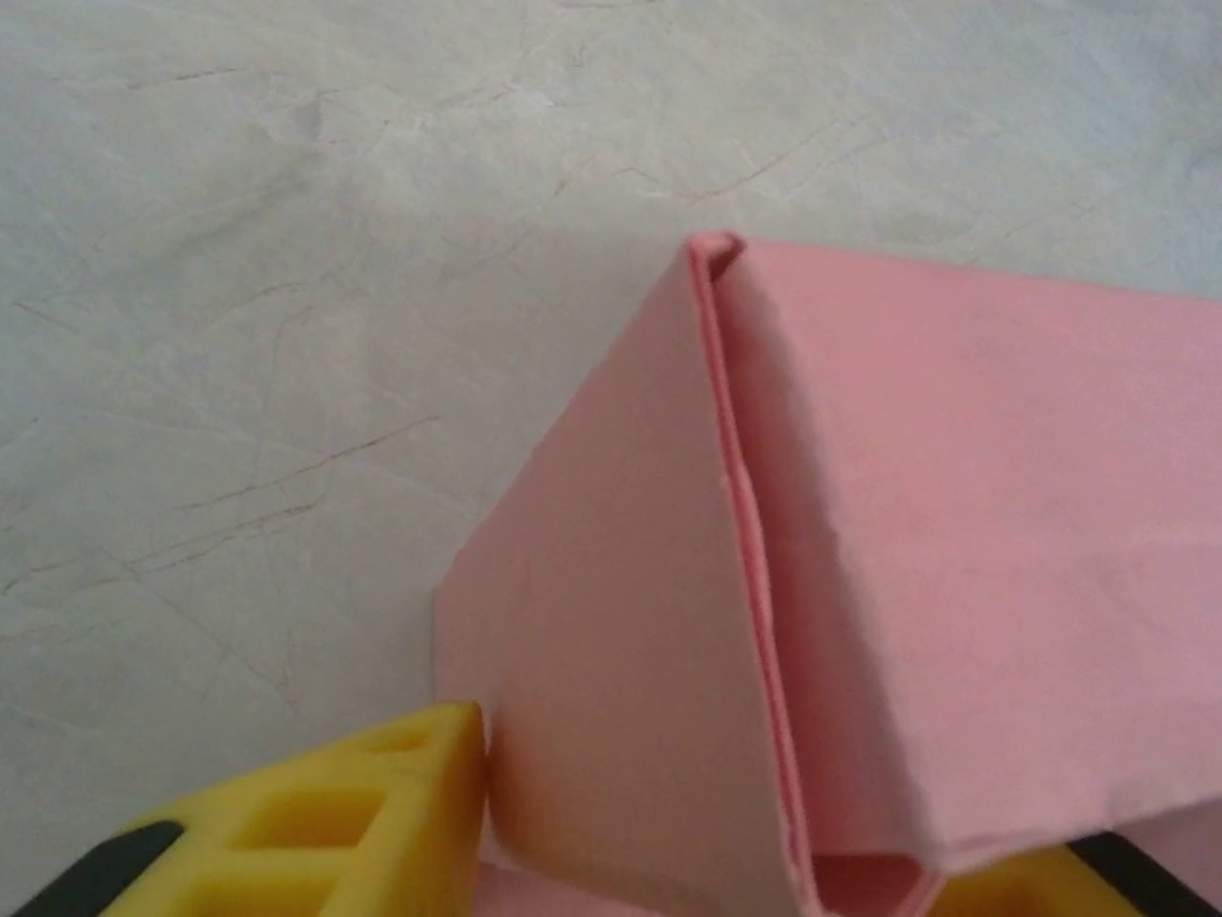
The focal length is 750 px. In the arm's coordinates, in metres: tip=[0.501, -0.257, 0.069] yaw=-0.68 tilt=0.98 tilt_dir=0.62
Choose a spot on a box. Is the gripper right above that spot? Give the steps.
Box: at (955, 574)
Spot straight below the gripper: (606, 744)
Offset right in the picture ≈ 0.003 m
Offset up in the picture ≈ 0.005 m
Picture right, in the arm's axes = (cos(yaw), sin(yaw)) = (cos(-0.68), sin(-0.68)) = (0.778, -0.629)
Picture up, in the arm's axes = (-sin(yaw), cos(yaw)) = (0.629, 0.778)
Move = offset right × picture right + offset up × picture up = 0.003 × (0.778, -0.629) + 0.005 × (0.629, 0.778) = (0.005, 0.002) m
New position = tip + move = (0.501, -0.257) + (0.005, 0.002) = (0.506, -0.255) m
Length of the move = √(0.005² + 0.002²) = 0.005 m
Lined up (within 0.02 m)? 0.005 < 0.02, so yes
